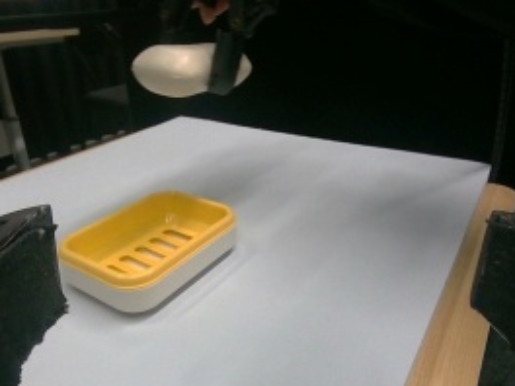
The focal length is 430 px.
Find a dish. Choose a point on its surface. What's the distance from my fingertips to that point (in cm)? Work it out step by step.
Where the fingertips would meet: at (262, 236), depth ≈ 11.4 cm
Dish: at (149, 244), depth ≈ 37.1 cm
Ahead = object depth - fingertip depth = 37.1 - 11.4 = 25.7 cm
Right of the fingertips ≈ -7.7 cm
Down from the fingertips ≈ 2.4 cm
Distance = √(ahead² + right² + down²) = √(25.7² + (-7.7)² + 2.4²) = 26.9 cm
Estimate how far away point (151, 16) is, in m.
1.342
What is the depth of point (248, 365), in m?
0.257
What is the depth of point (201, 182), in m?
0.514
